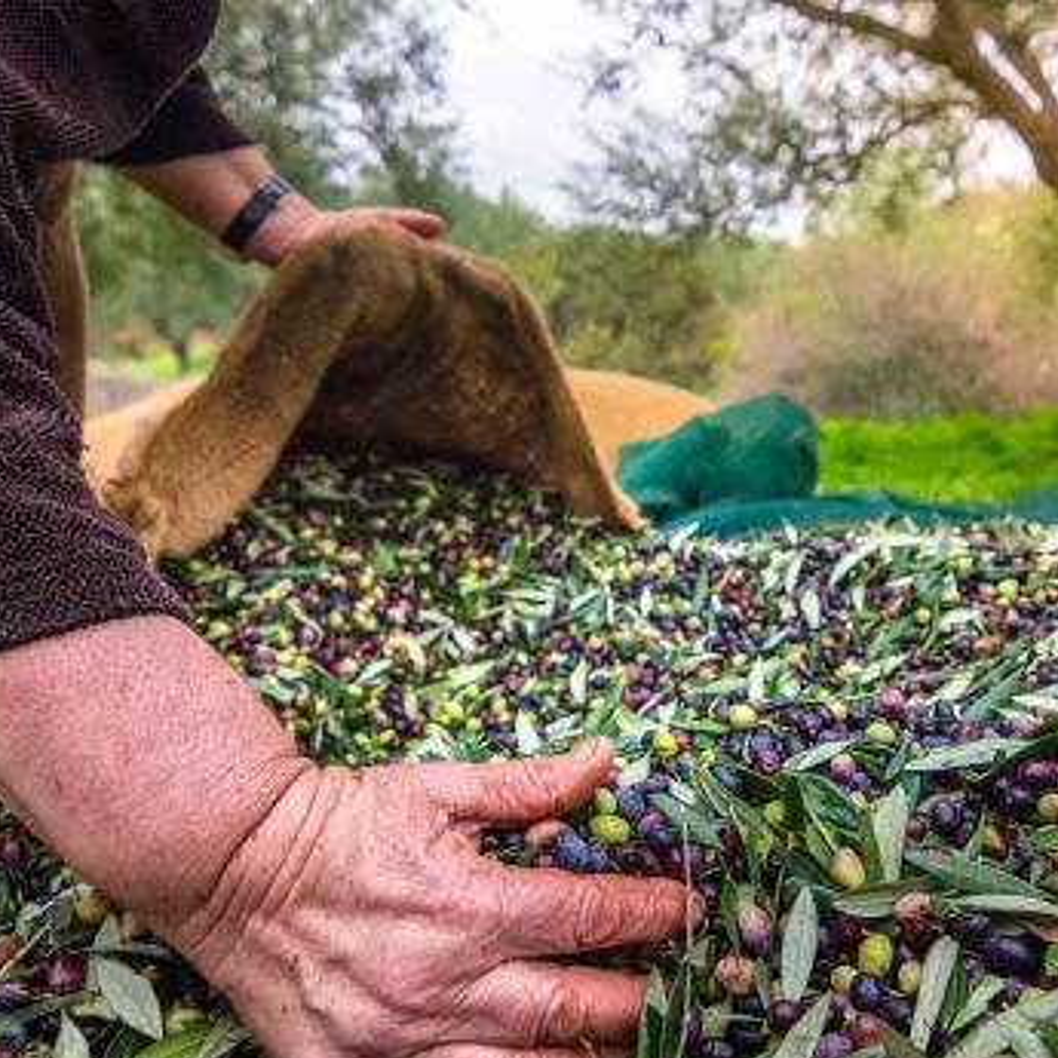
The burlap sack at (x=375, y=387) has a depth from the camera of 1.257 m.
